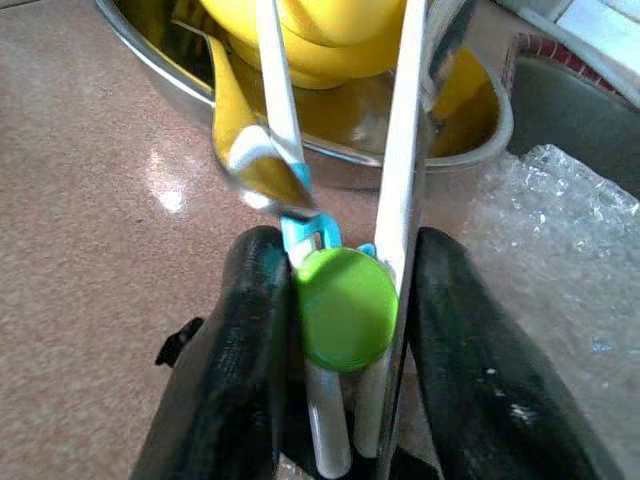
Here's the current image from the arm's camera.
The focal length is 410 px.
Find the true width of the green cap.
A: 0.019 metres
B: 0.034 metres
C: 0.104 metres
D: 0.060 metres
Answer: A
